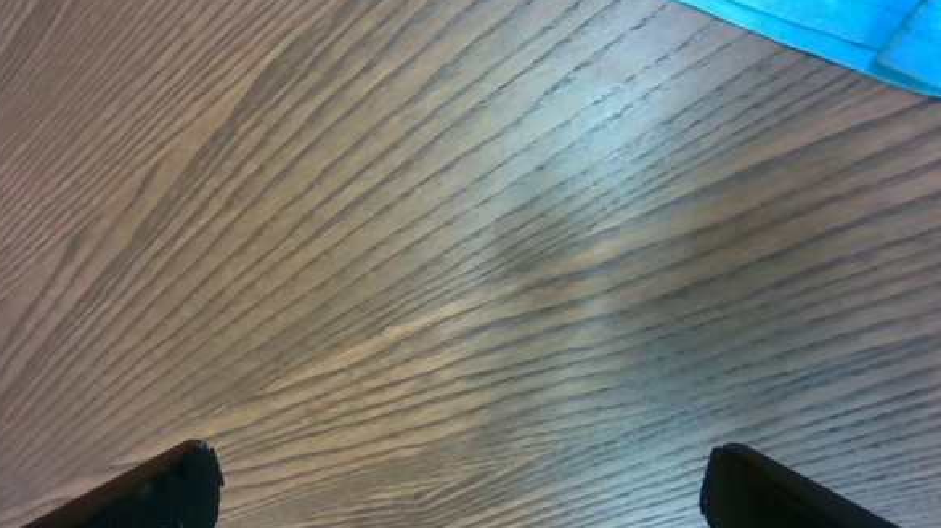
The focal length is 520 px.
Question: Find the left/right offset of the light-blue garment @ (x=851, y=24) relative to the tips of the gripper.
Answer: right 10.8 centimetres

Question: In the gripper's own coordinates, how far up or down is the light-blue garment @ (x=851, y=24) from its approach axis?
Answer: up 7.6 centimetres

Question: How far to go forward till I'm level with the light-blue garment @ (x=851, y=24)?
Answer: approx. 8.8 centimetres

